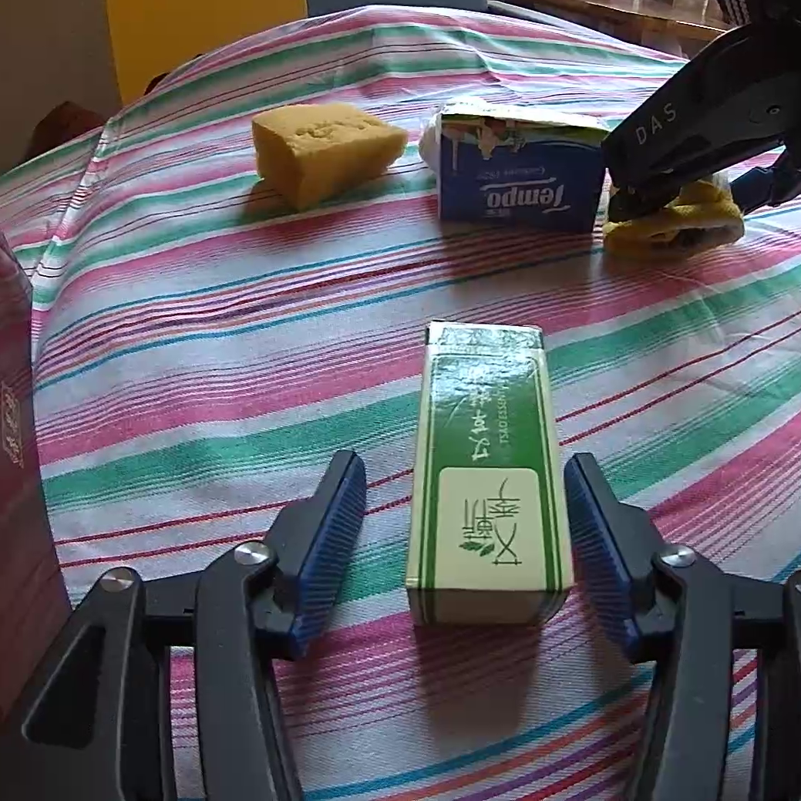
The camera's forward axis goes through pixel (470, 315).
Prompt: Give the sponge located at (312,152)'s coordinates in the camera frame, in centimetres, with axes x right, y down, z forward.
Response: [-7.0, -8.6, 20.1]

